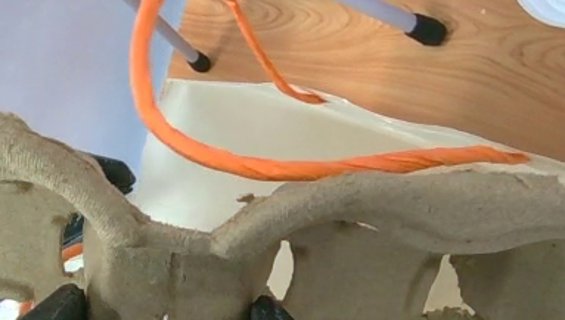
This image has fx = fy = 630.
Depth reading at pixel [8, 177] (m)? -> 0.117
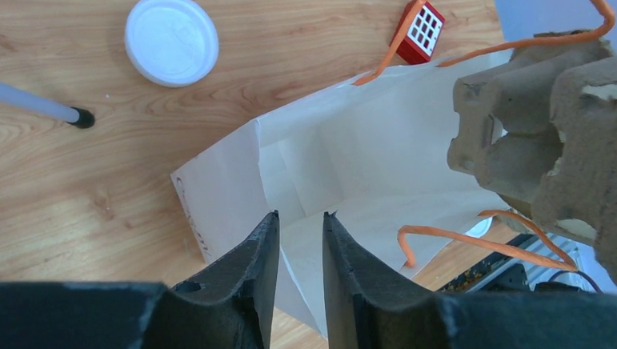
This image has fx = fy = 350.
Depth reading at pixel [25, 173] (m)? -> 0.324
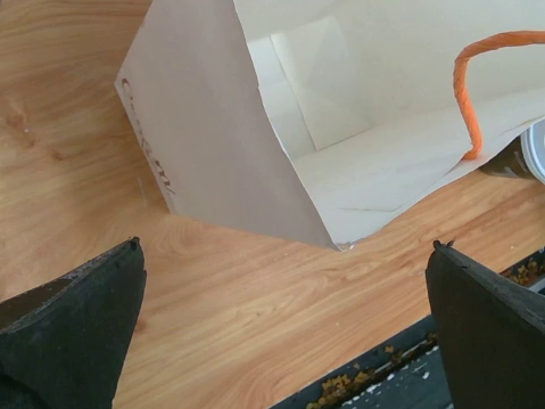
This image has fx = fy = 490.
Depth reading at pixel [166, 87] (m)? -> 0.244
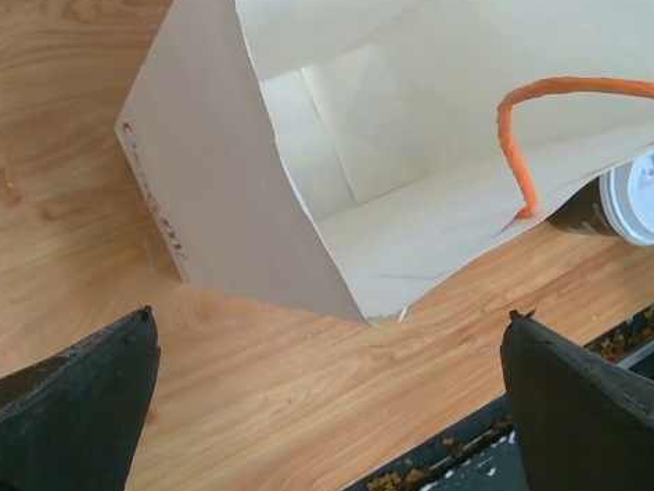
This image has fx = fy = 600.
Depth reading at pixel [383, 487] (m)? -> 0.473
